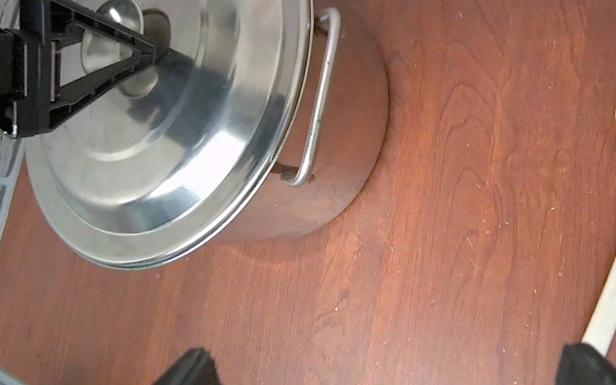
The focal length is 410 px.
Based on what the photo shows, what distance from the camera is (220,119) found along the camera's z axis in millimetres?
263

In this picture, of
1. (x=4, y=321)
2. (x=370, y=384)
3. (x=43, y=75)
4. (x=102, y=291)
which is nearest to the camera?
(x=43, y=75)

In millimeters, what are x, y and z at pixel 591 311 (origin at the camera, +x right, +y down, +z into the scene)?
(217, 86, 290)

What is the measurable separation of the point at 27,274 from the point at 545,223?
64.7 cm

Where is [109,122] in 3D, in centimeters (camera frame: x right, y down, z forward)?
(-13.0, -4.7, 31.0)

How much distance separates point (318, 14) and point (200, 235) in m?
0.144

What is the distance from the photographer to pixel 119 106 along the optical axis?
1.004ft

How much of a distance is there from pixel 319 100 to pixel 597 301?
0.256m

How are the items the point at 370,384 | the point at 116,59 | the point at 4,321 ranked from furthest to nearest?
the point at 4,321 → the point at 370,384 → the point at 116,59

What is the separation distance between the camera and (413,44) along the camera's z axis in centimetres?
37.7

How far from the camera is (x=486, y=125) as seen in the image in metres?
0.338

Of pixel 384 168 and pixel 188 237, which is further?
pixel 384 168

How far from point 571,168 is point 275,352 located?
0.319 metres

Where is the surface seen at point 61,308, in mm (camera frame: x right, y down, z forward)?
(-292, 127, 603)

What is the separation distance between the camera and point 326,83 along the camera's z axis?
0.222 m

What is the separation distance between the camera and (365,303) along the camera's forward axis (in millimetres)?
390

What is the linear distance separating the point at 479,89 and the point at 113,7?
287 millimetres

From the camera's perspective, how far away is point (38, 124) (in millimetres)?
276

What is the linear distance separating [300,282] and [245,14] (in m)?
0.251

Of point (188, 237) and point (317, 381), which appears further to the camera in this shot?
point (317, 381)

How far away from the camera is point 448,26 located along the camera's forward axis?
360 mm

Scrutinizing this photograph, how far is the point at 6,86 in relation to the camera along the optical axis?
0.269 m

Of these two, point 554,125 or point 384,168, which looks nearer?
point 554,125
